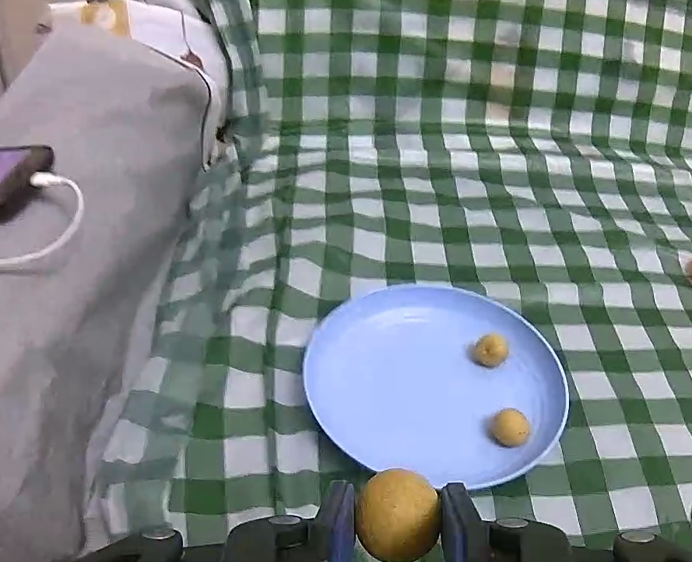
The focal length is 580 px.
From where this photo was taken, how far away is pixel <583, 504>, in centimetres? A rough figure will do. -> The camera is 35 centimetres from pixel <583, 504>.
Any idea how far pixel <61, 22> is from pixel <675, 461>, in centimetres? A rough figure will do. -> 70 centimetres
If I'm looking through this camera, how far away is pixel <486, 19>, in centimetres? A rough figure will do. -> Estimated at 68 centimetres.
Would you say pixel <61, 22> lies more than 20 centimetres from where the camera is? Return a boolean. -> true
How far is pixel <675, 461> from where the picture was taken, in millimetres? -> Approximately 375 millimetres.
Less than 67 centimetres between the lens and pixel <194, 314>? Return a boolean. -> true
